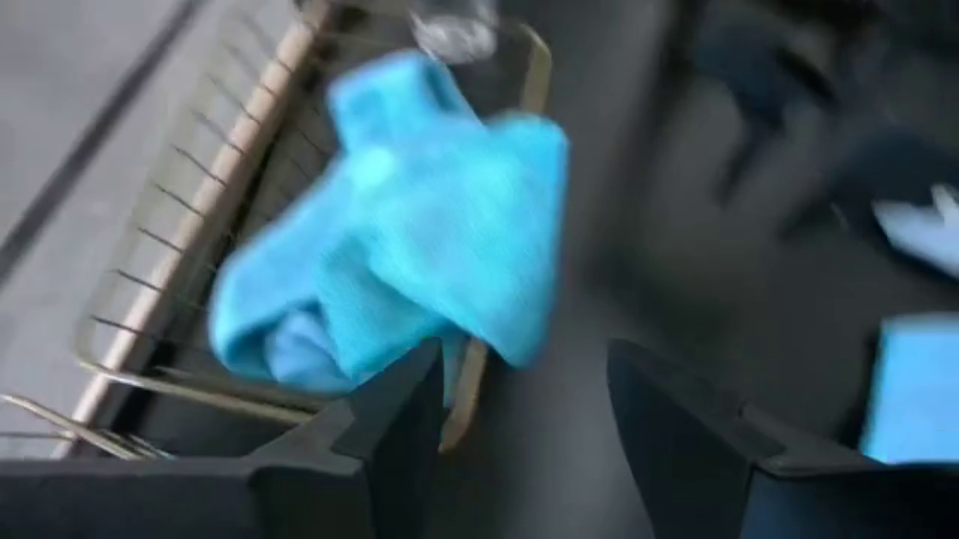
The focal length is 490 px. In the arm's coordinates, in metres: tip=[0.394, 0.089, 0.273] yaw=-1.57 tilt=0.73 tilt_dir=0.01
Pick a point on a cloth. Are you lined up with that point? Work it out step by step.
Cloth: at (405, 256)
Going straight down, the gripper lands at: (501, 437)
Offset right in the image ≈ -0.057 m
Offset up in the image ≈ 0.093 m
Image right, in the arm's axes = (cos(yaw), sin(yaw)) = (cos(-1.57), sin(-1.57)) = (0.001, -1.000)
Image up, in the arm's axes = (-sin(yaw), cos(yaw)) = (1.000, 0.001)
Move = offset right × image right + offset up × image up = -0.057 × (0.001, -1.000) + 0.093 × (1.000, 0.001) = (0.093, 0.057) m
Goal = tip + move = (0.394, 0.089) + (0.093, 0.057) = (0.487, 0.146) m
Distance to move = √(0.093² + 0.057²) = 0.109 m
Lined up (within 0.02 m)? 0.109 ≥ 0.02, so no
